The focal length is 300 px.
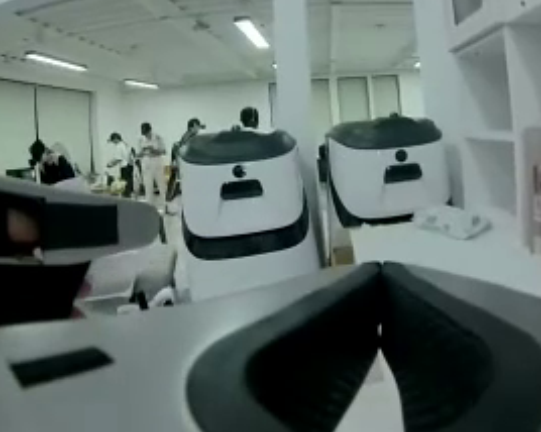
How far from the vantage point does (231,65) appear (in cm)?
462.8

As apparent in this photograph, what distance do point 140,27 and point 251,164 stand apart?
368.3cm

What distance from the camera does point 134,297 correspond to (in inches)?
65.46

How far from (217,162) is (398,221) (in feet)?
2.613

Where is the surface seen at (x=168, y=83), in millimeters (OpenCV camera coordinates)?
(-1893, -2161, 5211)

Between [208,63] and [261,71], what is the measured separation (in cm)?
85.2

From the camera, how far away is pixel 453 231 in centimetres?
69.5

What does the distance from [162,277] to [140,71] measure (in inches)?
175.37

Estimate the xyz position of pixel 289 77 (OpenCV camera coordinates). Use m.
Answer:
(0.091, -0.912, 1.942)

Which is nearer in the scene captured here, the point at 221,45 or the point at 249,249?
the point at 249,249

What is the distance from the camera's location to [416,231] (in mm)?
806

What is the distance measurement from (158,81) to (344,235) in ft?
16.604

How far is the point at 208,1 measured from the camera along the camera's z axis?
3122mm

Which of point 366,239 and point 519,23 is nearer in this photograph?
point 519,23

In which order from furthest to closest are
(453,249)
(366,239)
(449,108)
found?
(449,108) > (366,239) > (453,249)

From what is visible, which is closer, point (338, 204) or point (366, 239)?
point (366, 239)

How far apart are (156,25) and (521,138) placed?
4.435 meters

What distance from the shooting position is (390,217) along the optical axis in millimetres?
1250

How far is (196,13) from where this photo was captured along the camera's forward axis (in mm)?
3371

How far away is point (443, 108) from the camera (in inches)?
56.02

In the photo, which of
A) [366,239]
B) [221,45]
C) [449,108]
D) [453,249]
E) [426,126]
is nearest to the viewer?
[453,249]

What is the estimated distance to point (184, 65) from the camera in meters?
4.757

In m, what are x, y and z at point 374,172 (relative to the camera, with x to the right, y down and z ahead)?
(0.426, -0.169, 1.230)
